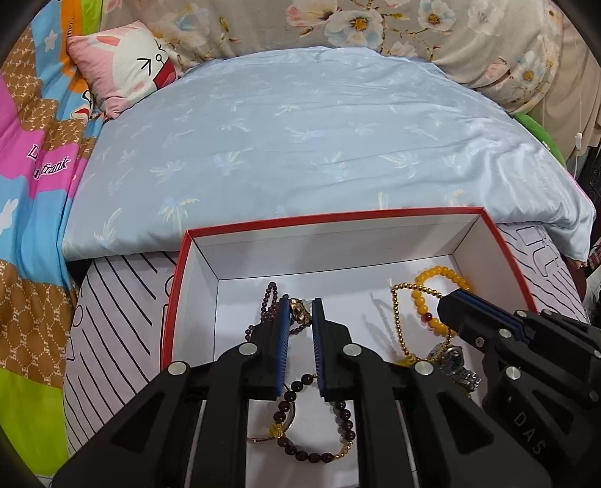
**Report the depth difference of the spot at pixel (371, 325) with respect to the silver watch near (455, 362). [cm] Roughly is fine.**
about 4cm

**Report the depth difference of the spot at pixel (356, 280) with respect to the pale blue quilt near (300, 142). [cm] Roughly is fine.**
about -7cm

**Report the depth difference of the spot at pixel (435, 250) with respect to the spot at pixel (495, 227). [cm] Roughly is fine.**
about 5cm

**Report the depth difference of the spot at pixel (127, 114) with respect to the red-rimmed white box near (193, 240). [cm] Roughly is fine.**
about 26cm

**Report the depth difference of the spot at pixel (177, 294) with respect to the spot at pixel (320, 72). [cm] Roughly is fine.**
about -38cm

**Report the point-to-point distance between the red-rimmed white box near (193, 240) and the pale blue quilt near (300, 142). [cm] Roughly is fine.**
about 17cm

